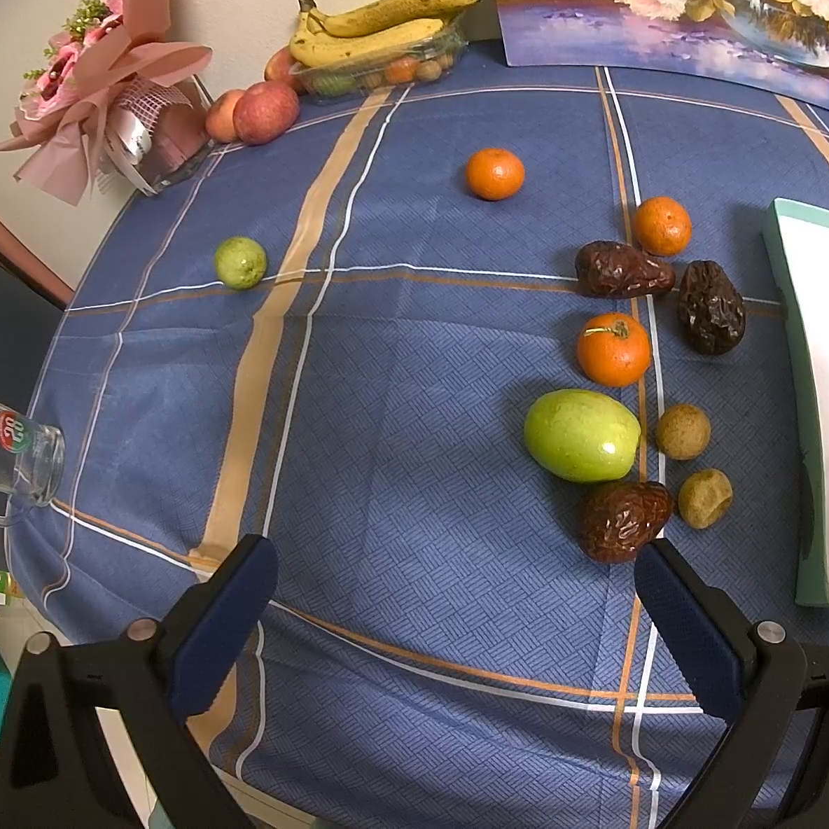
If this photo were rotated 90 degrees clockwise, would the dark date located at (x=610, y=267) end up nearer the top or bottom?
Bottom.
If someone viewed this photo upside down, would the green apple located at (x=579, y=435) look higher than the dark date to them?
Yes.
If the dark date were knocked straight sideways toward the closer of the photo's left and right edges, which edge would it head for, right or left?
Right.
